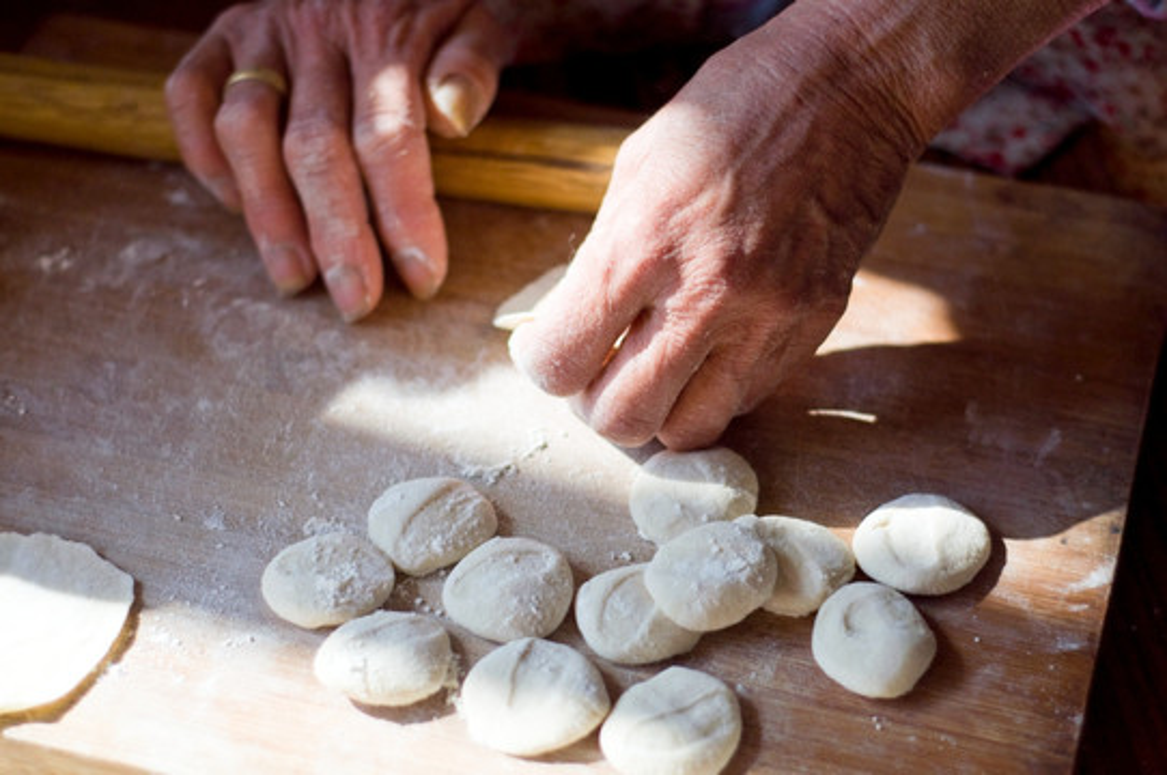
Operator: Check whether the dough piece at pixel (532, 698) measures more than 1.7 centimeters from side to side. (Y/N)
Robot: Y
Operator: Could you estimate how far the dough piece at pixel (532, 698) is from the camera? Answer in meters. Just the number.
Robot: 0.535
